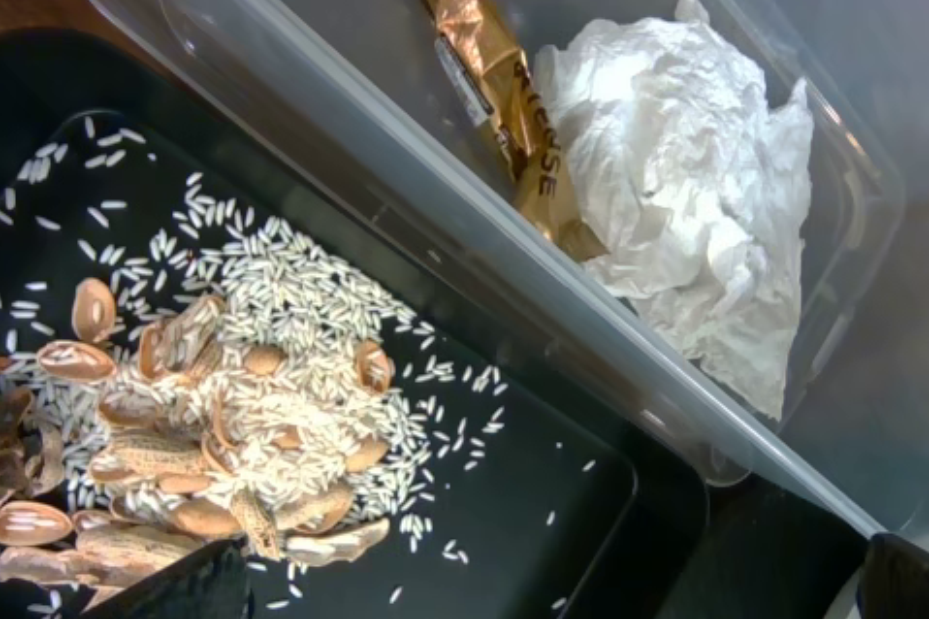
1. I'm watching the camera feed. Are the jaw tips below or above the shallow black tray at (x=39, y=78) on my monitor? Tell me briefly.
The jaw tips appear below the shallow black tray at (x=39, y=78) in the photo.
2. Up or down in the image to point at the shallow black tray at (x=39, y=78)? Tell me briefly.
It's up.
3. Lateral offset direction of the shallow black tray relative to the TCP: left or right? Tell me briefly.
Left.
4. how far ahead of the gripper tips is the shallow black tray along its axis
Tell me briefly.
Around 4.6in to go.
